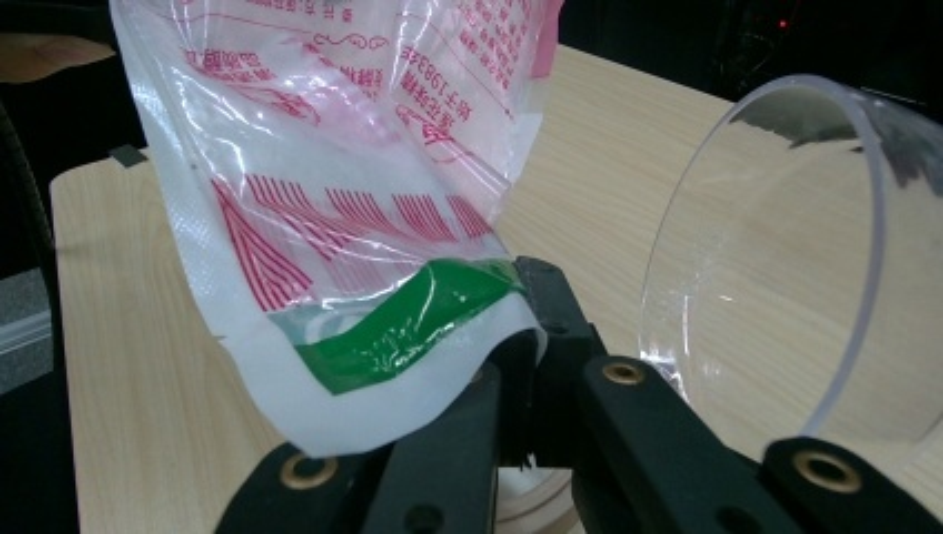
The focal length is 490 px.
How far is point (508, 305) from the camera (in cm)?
7.9
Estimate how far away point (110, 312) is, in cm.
30.5
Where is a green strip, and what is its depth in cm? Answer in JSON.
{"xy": [359, 359], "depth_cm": 6.8}
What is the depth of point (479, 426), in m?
0.06
